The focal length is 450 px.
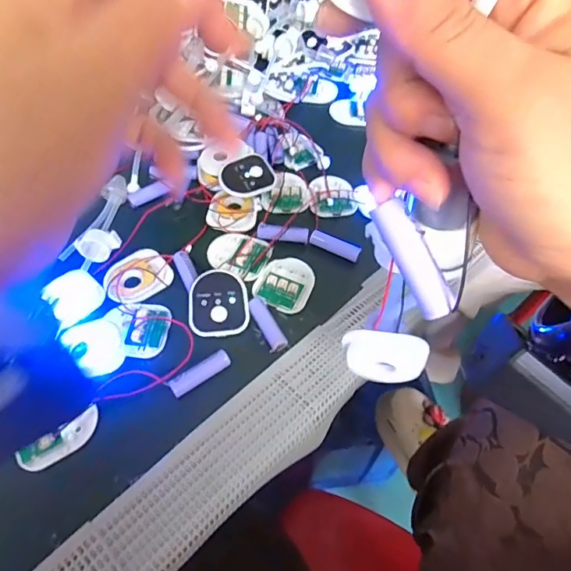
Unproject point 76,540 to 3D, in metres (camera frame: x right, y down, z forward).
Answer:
(-0.134, 0.163, 0.287)

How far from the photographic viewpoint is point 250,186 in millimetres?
466

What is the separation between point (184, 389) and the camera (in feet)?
1.14

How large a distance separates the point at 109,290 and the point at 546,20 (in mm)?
361

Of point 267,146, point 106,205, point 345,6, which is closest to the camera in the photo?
point 345,6

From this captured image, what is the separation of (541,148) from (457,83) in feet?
0.09

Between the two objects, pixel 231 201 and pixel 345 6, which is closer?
pixel 345 6

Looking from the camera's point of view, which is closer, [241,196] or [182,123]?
[241,196]

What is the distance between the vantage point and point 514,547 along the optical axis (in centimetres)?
24.4

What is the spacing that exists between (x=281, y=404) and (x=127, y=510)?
0.13 metres

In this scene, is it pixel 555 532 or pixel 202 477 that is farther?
pixel 202 477

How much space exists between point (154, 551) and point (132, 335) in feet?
0.52

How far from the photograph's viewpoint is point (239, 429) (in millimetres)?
332

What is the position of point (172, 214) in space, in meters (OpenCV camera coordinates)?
(-0.116, -0.073, 0.462)

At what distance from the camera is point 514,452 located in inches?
9.78

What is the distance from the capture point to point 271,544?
0.53m

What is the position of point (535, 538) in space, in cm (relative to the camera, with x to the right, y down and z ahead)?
(13.2, 13.4, 23.8)

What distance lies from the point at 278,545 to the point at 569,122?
0.55 m

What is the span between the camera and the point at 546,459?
0.788 ft

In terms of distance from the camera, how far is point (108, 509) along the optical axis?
0.30 metres

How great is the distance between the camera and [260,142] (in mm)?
508

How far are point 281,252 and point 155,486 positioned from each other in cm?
23.0

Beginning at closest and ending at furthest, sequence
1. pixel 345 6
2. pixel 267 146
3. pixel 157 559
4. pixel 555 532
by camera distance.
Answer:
pixel 345 6 < pixel 555 532 < pixel 157 559 < pixel 267 146
